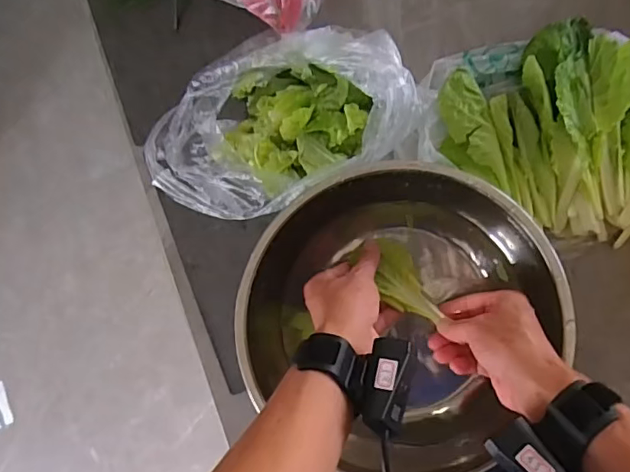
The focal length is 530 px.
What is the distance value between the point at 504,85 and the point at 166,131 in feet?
1.200

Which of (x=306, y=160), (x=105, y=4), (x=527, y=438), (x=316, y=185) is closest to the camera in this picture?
(x=527, y=438)

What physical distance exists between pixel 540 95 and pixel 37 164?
1.292 meters

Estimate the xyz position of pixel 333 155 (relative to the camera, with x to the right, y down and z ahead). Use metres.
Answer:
(0.020, -0.085, 0.555)

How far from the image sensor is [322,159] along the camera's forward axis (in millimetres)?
550

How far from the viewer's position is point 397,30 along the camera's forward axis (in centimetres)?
57.5

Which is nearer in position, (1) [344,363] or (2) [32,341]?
(1) [344,363]

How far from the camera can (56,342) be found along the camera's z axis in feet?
4.731

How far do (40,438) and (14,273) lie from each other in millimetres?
457

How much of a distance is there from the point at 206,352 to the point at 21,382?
3.727ft

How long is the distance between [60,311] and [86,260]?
0.555ft

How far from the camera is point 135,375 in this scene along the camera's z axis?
1.376 m

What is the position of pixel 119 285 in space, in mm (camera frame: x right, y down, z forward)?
(-526, 133, 1438)

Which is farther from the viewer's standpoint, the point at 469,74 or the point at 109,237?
the point at 109,237

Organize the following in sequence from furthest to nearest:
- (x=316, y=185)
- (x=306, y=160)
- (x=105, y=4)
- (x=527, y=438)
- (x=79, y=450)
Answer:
(x=79, y=450), (x=105, y=4), (x=306, y=160), (x=316, y=185), (x=527, y=438)

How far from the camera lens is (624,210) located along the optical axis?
0.513 meters

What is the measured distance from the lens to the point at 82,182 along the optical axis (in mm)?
1412

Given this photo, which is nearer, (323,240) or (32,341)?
(323,240)

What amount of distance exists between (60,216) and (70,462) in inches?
25.62

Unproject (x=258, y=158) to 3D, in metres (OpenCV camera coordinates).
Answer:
(-0.061, -0.084, 0.569)

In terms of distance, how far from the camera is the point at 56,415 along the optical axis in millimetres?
1433

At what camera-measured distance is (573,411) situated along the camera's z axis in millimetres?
375

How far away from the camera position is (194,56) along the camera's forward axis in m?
0.618
